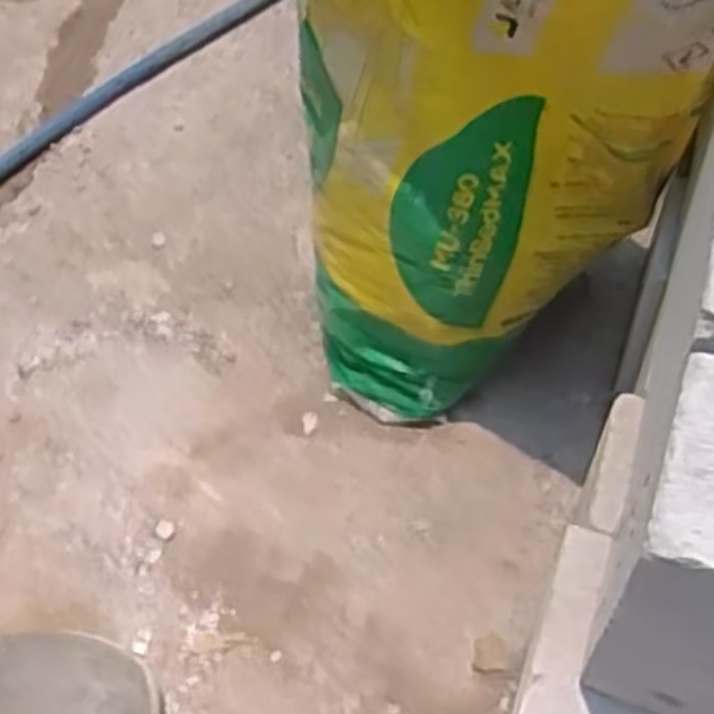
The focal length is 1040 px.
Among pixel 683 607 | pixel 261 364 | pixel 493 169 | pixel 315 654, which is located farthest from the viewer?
pixel 261 364

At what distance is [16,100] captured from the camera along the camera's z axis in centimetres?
116.5

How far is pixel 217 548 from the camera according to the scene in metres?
0.873

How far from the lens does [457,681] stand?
2.616 ft

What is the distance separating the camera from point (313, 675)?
0.806 metres

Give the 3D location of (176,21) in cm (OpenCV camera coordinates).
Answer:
(-22.0, -40.9, 123.1)

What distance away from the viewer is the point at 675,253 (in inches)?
29.56

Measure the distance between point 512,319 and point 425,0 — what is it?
0.273 m

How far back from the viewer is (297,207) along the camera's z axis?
107.4cm

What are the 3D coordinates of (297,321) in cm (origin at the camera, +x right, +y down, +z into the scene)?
(-5.7, -3.5, 99.8)

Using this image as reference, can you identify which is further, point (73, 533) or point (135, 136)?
point (135, 136)

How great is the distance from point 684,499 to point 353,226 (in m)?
0.422

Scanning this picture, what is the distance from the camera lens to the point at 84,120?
115.6 cm

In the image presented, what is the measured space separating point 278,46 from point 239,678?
2.362 feet

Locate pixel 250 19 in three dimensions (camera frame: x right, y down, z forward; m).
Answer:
(-0.128, -0.404, 1.213)

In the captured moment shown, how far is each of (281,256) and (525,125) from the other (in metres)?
0.372

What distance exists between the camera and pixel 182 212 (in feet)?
3.522

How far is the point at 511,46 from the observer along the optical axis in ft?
2.327

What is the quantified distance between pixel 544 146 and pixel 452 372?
0.214m

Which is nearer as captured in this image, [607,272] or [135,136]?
[607,272]

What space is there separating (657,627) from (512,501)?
0.392 meters

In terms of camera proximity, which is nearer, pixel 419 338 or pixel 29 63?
pixel 419 338

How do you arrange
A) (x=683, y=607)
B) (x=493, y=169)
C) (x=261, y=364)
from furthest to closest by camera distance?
1. (x=261, y=364)
2. (x=493, y=169)
3. (x=683, y=607)
